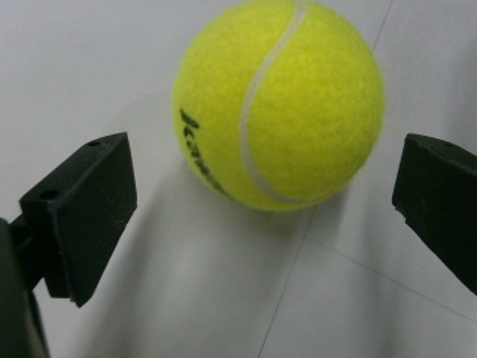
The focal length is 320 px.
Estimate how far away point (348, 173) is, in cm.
9.2
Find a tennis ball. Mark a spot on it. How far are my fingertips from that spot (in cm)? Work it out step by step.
Where the fingertips would meet: pixel (258, 165), depth: about 10.8 cm
Tennis ball: pixel (278, 102), depth: about 7.7 cm
Ahead = object depth - fingertip depth = 7.7 - 10.8 = -3.1 cm
Right of the fingertips: about 0.3 cm
Down from the fingertips: about -1.4 cm
Total distance = sqrt(ahead^2 + right^2 + down^2) = sqrt((-3.1)^2 + 0.3^2 + (-1.4)^2) = 3.4 cm
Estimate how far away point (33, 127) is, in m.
0.126
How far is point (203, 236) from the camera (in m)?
0.120
